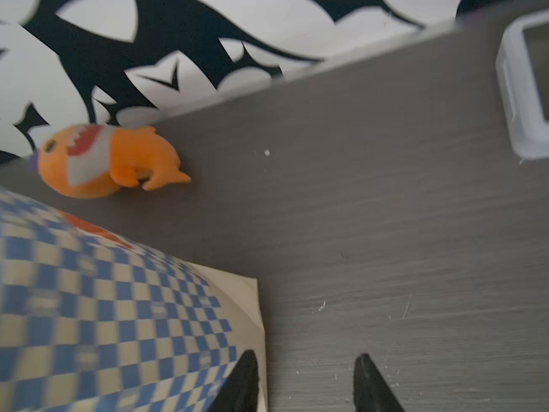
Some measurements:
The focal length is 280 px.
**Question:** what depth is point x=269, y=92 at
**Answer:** roughly 0.444m

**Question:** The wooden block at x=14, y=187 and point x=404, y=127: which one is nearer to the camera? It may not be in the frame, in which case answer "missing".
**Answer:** missing

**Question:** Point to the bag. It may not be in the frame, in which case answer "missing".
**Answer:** x=94, y=301

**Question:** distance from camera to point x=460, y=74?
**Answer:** roughly 0.322m

